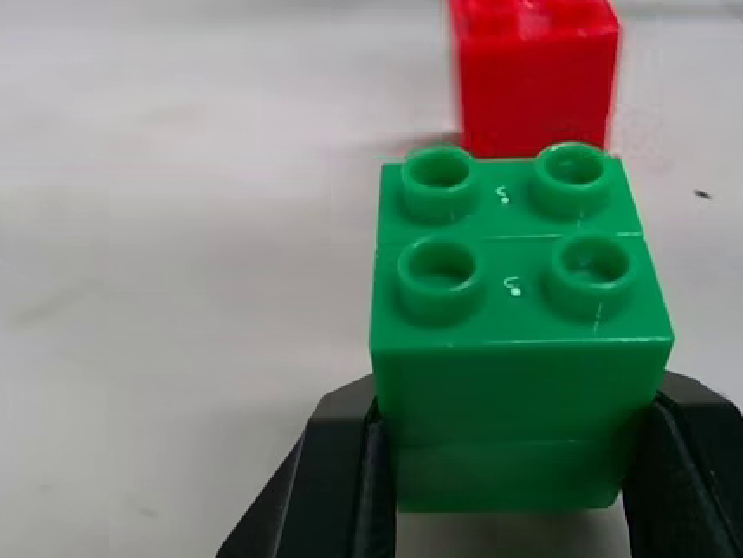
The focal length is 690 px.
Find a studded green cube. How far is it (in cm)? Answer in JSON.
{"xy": [520, 340], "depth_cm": 7.4}
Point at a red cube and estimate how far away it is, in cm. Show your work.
Position in the image: (536, 32)
Opposite edges: (457, 62), (618, 45)
Span in the image = sqrt((618 - 457)^2 + (62 - 45)^2) = 162 px
Actual span ≈ 3.0 cm
Depth = focal length * actual span / span in the image = 690 * 3.0 / 162 = 12.8 cm
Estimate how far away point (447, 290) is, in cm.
7.4
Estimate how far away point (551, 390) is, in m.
0.079
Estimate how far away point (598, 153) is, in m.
0.092
